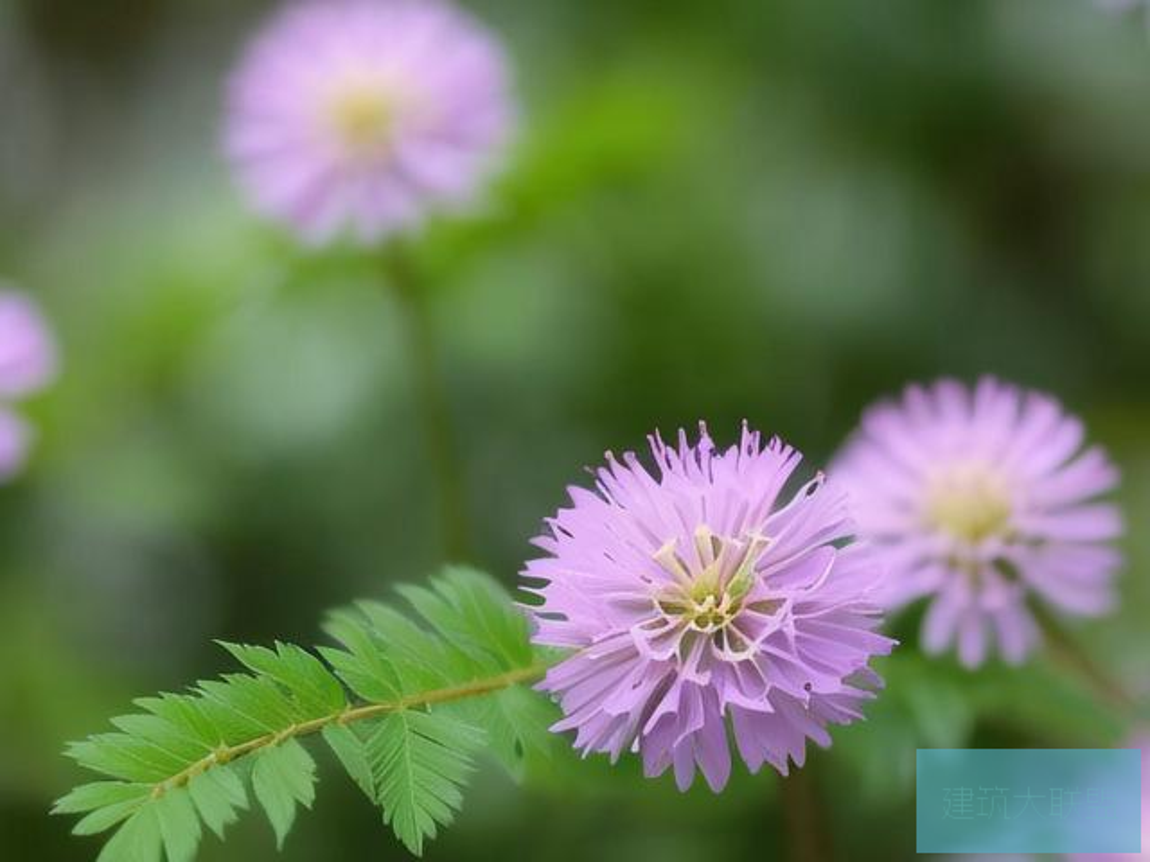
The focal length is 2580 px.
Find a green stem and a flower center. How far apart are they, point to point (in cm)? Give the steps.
Green stem: at (349, 717), depth ≈ 21.7 cm
Flower center: at (708, 579), depth ≈ 21.3 cm
Gap in the image plane ≈ 3.2 cm
Depth gap = 21.7 - 21.3 = 0.4 cm
Distance = sqrt(gap in the image plane^2 + depth gap^2) = sqrt(3.2^2 + 0.4^2) = 3.2 cm
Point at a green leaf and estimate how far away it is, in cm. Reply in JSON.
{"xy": [295, 676], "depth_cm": 21.4}
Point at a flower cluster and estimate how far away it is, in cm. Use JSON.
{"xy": [705, 611], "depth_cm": 21.0}
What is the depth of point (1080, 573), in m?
0.269
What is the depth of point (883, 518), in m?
0.281
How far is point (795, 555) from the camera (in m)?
0.211
